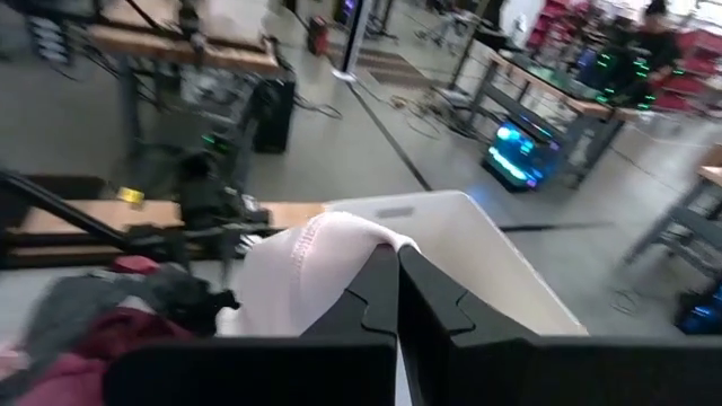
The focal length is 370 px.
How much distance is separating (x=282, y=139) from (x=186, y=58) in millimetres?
1024

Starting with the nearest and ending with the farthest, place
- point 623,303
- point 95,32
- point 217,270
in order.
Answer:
1. point 217,270
2. point 95,32
3. point 623,303

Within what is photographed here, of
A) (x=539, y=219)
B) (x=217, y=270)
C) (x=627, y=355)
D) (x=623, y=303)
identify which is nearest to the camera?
(x=627, y=355)

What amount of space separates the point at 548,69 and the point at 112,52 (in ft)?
11.338

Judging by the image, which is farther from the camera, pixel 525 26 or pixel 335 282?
pixel 525 26

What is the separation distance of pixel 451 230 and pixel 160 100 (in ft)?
8.162

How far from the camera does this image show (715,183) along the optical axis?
2.206 meters

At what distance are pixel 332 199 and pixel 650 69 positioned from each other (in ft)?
9.900

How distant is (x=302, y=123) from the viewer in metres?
3.120

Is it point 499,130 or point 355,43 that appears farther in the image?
point 355,43

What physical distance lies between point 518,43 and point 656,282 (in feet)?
8.377

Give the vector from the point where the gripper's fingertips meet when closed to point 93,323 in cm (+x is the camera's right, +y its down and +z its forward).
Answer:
(-35.8, 14.0, 36.1)

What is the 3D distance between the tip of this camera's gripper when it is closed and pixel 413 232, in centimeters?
64.9

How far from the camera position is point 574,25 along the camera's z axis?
3.505 meters

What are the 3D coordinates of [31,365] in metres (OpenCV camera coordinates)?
(-0.408, 0.205, 0.451)

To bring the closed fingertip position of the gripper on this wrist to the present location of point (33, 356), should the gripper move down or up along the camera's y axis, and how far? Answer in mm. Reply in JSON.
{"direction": "down", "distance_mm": 180}

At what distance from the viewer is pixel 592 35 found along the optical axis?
335.2cm

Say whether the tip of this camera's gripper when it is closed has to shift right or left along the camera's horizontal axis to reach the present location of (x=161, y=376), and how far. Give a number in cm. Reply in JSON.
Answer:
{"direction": "left", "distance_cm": 2.9}

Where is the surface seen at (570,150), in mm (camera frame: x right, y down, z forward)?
(1776, -428, 3066)

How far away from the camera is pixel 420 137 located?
11.723ft

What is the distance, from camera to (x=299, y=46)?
472.3 centimetres

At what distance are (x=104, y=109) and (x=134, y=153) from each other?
695 mm

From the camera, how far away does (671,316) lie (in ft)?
7.882

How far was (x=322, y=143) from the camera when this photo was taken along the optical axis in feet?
9.600

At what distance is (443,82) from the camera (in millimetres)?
4757

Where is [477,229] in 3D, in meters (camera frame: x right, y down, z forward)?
(0.224, 0.054, 0.696)
